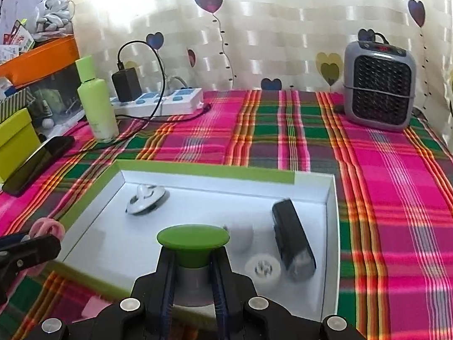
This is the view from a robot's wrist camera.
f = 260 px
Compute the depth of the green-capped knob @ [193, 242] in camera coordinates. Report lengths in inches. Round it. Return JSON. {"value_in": 4}
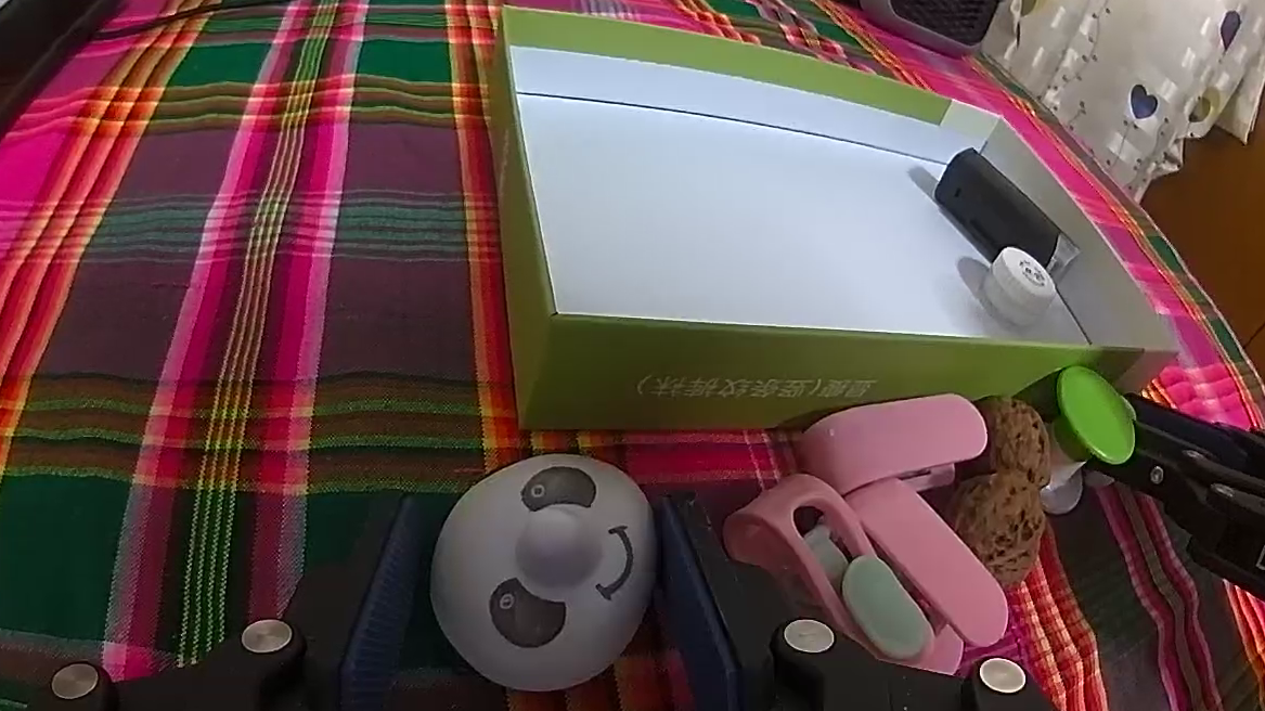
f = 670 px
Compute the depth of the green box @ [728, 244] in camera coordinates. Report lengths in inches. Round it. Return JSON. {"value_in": 8}
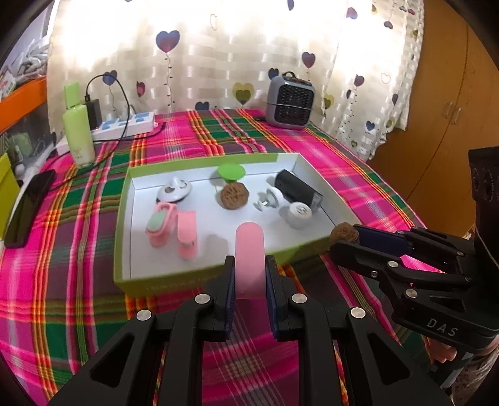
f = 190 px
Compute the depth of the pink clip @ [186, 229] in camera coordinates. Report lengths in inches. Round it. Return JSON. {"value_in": 6}
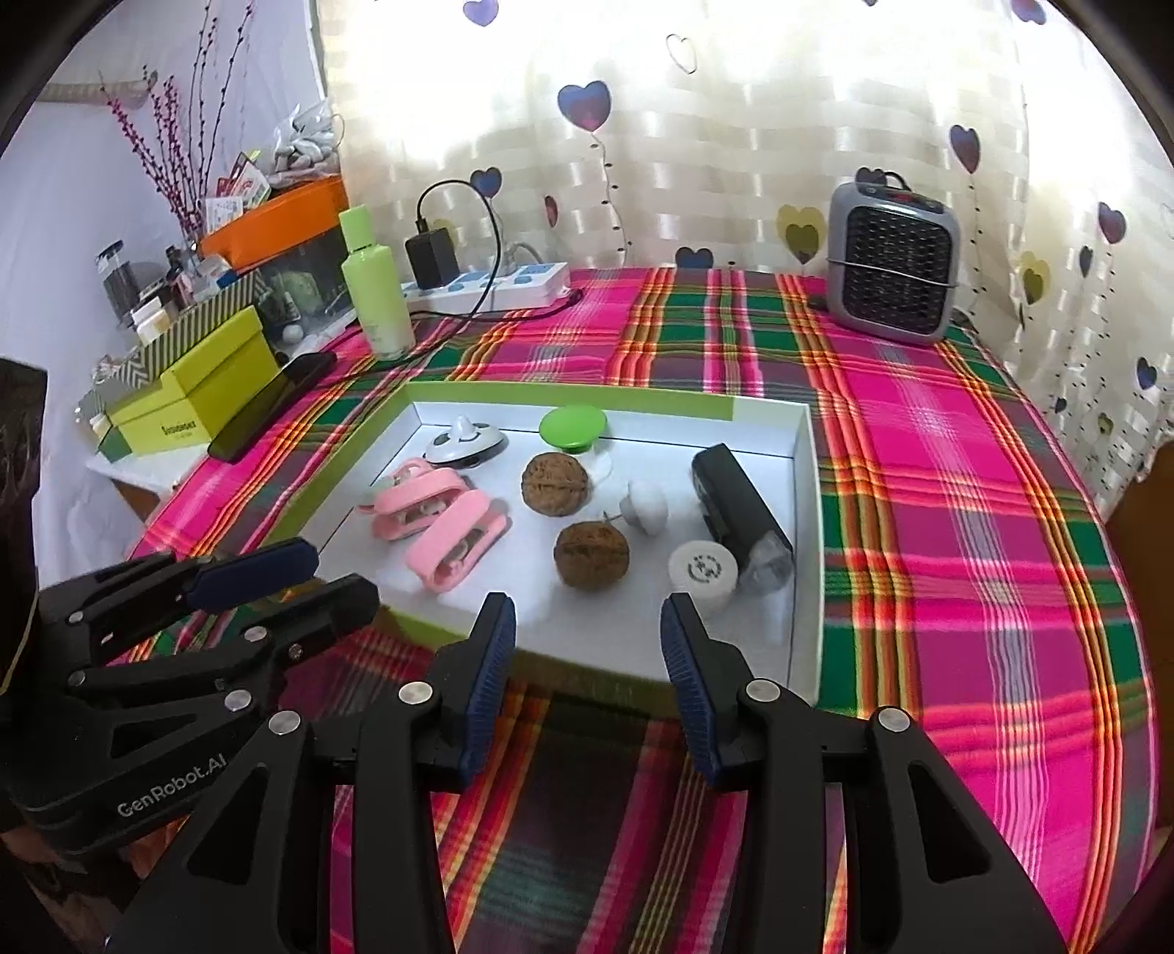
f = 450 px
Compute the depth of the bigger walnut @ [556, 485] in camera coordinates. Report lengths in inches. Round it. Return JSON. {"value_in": 8}
